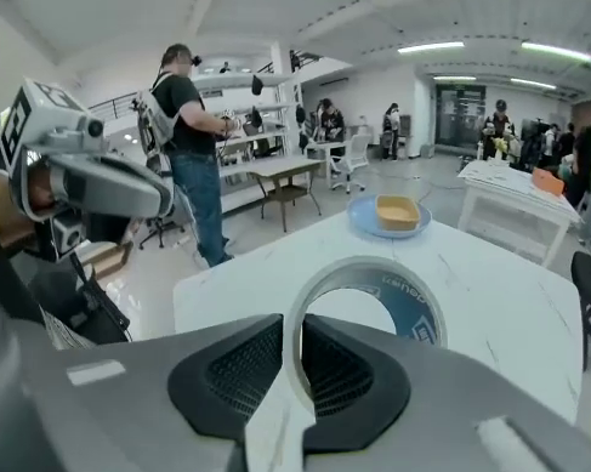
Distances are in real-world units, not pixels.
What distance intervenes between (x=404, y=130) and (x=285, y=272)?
561.3 centimetres

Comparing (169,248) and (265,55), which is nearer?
(169,248)

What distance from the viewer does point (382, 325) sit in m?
0.26

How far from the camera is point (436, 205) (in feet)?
6.91

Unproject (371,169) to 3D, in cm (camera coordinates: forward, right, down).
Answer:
(391.6, 178.3, -153.9)

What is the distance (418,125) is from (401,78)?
4.532 ft

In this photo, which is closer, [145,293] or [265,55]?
[145,293]

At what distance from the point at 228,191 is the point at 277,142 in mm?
1431

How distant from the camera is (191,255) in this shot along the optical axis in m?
1.85

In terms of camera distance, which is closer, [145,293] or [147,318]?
[147,318]

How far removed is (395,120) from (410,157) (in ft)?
3.91

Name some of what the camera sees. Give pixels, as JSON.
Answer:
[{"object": "standing person", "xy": [192, 129]}]

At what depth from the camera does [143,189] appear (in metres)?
0.11

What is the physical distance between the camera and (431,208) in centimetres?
206.8

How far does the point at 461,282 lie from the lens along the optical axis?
290mm

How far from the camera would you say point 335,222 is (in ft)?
1.80

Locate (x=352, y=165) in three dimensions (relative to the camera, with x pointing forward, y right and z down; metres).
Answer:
(2.465, 0.825, -1.010)

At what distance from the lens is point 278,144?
3415 mm
